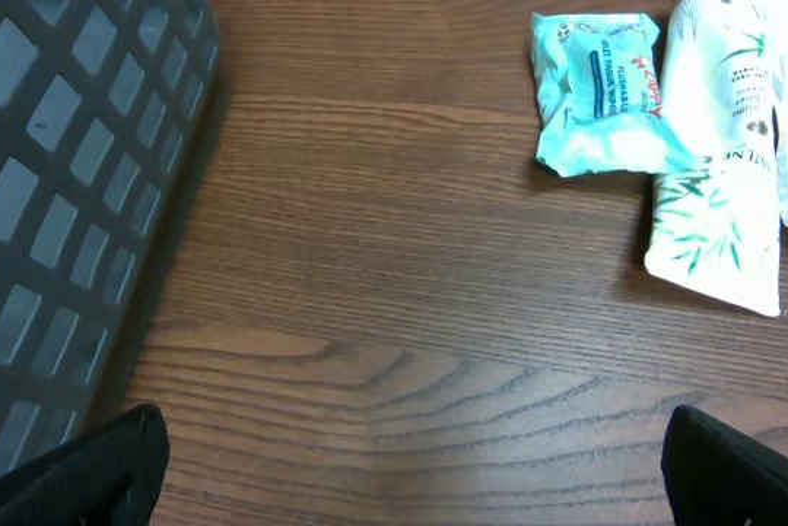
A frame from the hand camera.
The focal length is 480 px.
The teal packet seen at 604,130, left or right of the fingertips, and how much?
Right by 10.4 centimeters.
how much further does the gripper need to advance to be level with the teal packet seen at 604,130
18.4 centimeters.
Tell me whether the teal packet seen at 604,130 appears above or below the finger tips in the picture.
Above.
